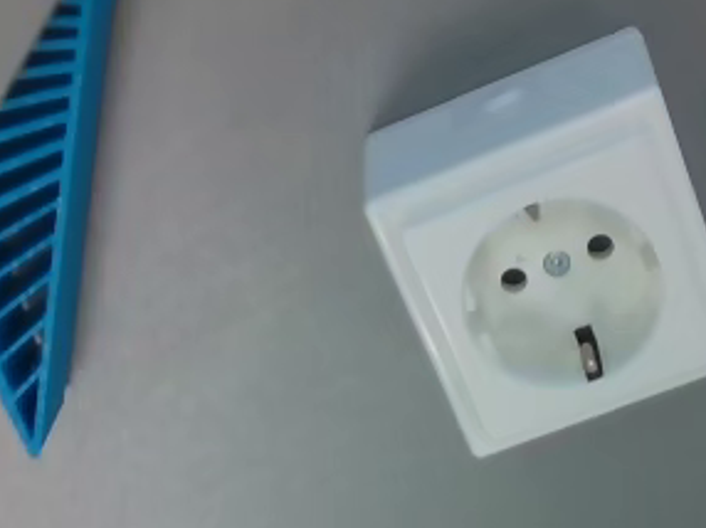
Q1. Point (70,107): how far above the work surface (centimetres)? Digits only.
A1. 3.1

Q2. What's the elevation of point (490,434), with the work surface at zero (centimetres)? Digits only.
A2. 4.9

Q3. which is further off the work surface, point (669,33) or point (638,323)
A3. point (638,323)

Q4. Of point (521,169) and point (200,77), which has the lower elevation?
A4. point (200,77)

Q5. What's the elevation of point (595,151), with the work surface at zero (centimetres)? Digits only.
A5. 4.8

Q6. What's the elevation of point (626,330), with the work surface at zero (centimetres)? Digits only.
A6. 4.1

